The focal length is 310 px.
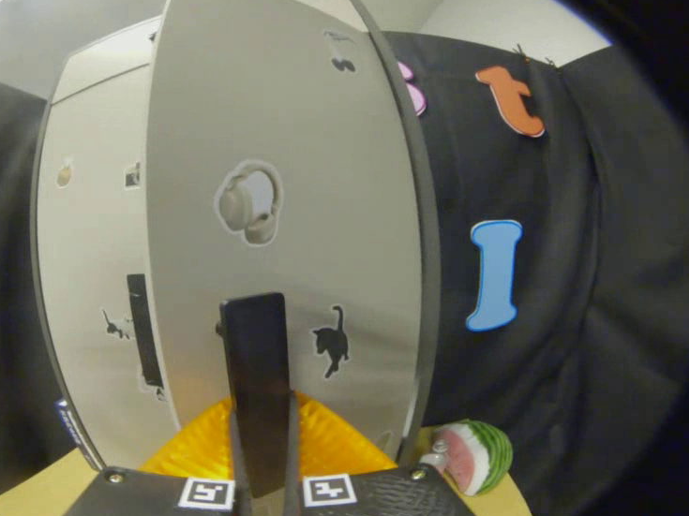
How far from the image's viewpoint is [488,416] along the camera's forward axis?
650 mm

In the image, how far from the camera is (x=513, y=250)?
606 millimetres

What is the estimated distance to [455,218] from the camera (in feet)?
1.999

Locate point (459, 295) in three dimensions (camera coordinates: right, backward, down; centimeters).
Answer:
(25.6, -61.9, 8.6)

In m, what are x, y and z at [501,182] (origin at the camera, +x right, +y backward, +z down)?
(0.367, -0.598, -0.192)

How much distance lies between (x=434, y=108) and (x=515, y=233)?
35.9 centimetres

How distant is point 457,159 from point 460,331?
422 millimetres

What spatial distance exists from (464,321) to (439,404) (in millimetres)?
246

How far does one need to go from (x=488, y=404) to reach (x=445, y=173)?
64.4 centimetres

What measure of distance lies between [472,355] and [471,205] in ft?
1.232

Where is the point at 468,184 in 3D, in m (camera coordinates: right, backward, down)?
(0.279, -0.604, -0.178)

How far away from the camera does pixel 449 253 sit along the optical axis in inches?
24.15

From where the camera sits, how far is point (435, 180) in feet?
1.986

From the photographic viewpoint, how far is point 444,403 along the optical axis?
25.34 inches

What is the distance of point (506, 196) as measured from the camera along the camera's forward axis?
59.9 cm

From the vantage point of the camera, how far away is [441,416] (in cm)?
65.0

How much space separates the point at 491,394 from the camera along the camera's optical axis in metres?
0.639

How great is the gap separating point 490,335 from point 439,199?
361mm
